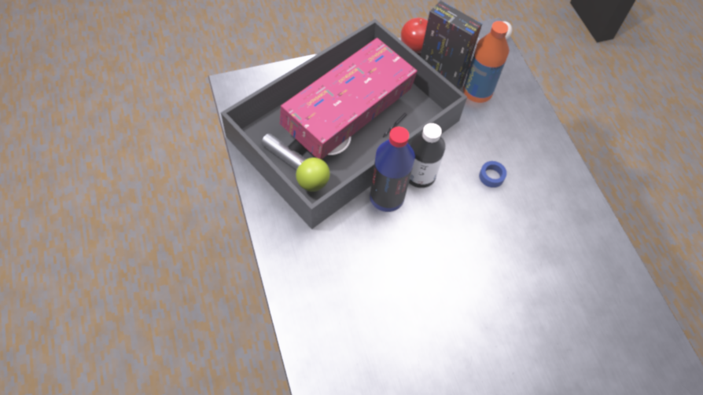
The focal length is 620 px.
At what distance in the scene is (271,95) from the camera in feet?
3.902

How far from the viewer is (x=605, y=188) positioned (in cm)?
208.9

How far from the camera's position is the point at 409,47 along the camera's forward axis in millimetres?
1292

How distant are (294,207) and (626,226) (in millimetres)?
1350

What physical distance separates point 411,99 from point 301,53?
3.801 ft

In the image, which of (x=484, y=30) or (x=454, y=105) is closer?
(x=454, y=105)

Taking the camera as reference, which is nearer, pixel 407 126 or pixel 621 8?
pixel 407 126

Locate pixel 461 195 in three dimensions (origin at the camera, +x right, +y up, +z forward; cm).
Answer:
(20.5, 0.4, 115.4)

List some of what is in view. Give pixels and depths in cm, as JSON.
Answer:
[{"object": "box", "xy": [450, 42], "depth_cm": 116.8}, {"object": "bottle", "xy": [487, 64], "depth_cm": 116.8}]

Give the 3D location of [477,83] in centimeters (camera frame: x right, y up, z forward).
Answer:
(24.8, 22.4, 122.0)

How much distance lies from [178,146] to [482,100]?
1.184 meters

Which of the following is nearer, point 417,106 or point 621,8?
point 417,106

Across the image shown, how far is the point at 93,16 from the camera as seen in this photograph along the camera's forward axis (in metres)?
2.361

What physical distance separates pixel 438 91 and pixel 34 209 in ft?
4.558

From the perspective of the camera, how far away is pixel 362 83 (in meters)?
1.155

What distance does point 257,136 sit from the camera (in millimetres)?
1194

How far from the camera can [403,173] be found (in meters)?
1.019

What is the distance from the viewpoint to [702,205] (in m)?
2.074
